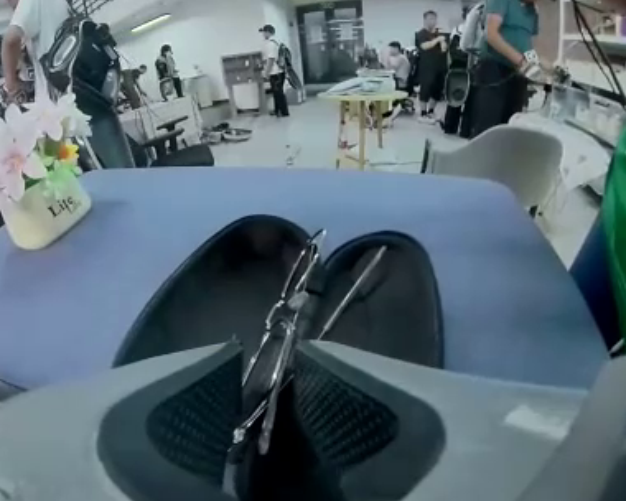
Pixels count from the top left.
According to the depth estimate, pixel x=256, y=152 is 2.81 metres from the camera.
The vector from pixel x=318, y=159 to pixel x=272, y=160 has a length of 0.51 metres.
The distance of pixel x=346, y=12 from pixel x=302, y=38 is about 1.19 metres.
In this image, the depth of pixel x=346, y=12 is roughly 4.14 metres.
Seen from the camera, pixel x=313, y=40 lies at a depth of 4.51 metres.
